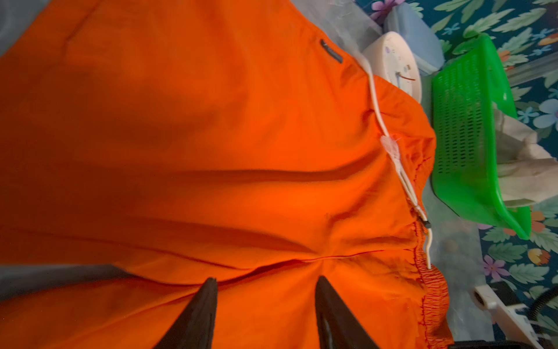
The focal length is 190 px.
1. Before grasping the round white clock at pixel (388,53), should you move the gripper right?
yes
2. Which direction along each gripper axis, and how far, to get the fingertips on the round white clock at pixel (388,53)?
right by 20.0 centimeters, up by 11.3 centimeters, forward by 30.0 centimeters
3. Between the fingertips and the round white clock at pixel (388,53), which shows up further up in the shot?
the round white clock at pixel (388,53)
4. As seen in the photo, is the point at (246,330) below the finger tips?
yes
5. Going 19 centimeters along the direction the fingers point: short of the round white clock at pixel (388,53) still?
yes
